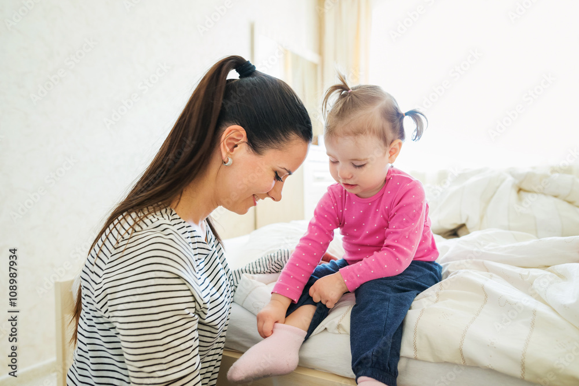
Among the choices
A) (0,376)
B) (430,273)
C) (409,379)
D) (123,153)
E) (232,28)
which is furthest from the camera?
(232,28)

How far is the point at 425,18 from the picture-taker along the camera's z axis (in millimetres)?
3111

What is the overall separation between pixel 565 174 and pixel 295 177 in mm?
1843

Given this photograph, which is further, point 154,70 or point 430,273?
point 154,70

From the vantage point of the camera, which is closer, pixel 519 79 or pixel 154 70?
pixel 154 70

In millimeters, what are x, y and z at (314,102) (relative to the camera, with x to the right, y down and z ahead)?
(242, -865, 3469)

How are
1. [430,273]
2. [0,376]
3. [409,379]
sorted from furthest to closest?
[0,376] → [430,273] → [409,379]

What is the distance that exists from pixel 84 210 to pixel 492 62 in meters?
2.96

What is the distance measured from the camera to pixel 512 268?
939 mm

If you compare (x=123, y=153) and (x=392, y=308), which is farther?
(x=123, y=153)

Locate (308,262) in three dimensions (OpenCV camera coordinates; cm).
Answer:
(5, 18, 92)

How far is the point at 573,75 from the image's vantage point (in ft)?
8.13

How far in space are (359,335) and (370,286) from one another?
0.13 meters

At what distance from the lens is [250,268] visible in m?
1.06

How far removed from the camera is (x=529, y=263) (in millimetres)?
1002

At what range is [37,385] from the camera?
155 centimetres

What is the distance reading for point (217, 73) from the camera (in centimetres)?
73

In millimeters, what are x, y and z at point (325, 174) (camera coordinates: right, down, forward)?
(331, -172, 3303)

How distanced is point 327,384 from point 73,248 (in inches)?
58.3

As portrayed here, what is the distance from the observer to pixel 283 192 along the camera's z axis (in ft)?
9.82

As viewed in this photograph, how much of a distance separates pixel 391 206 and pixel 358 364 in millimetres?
407

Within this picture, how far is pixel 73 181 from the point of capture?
169cm

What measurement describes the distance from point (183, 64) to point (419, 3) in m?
2.19
